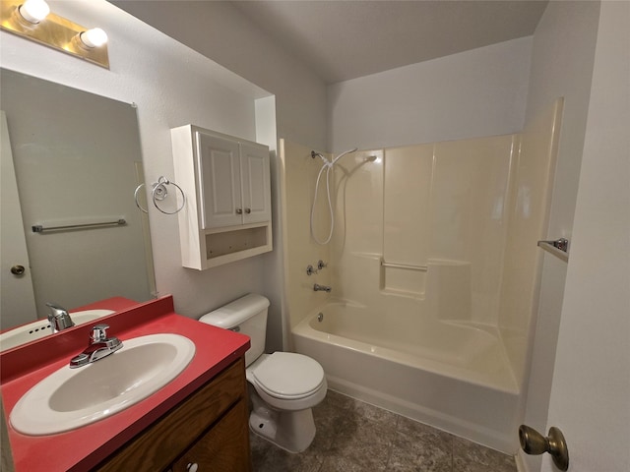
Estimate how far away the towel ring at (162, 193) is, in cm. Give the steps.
Edge pixels: (166, 177), (166, 215)
True size ≈ 18.4 cm
Size in the image = 215 - 177 = 38 px
Focal length ≈ 260 px
Depth = focal length * true size / size in the image = 260 * 18.4 / 38 = 125.9 cm
